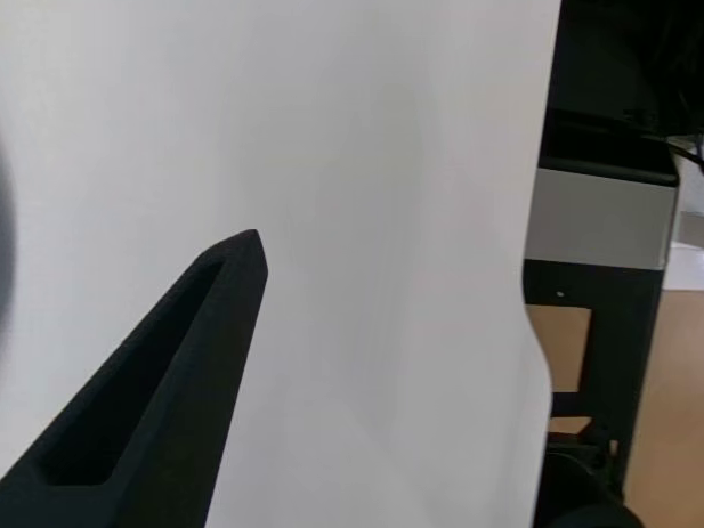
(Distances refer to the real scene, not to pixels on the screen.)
The Euclidean distance from the spot at pixel 443,380 to the spot at pixel 703,330 measures one thousand sixty-two millimetres.
Out of the spot at pixel 160,14 and the spot at pixel 443,380, closest to the camera is the spot at pixel 160,14.
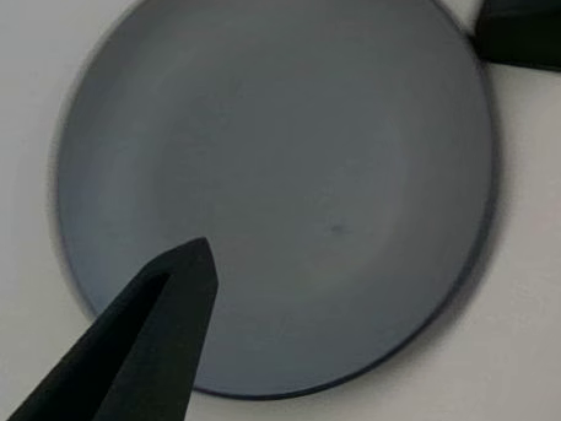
The Euclidean distance from the spot at pixel 388,338 to the spot at pixel 549,93 measures one hundred forty-one millimetres.
Out of the spot at pixel 523,23 and the spot at pixel 152,114, closest to the camera is the spot at pixel 523,23.
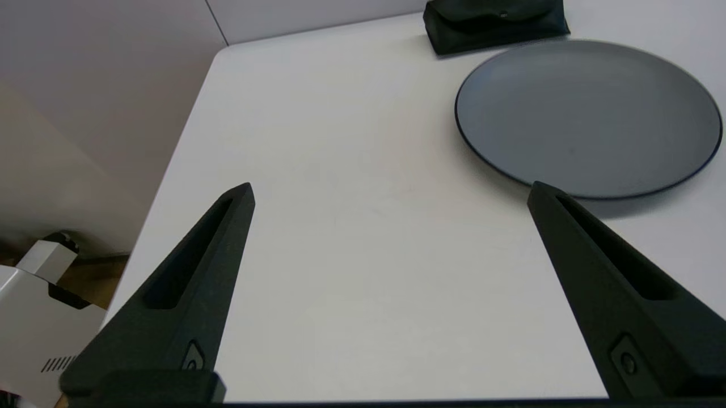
The Euclidean distance from the spot at pixel 518,33 to the spot at pixel 56,85 measures seven hundred forty-seven millimetres.
Out of the spot at pixel 199,126 and the spot at pixel 56,85, closest to the camera is the spot at pixel 199,126.
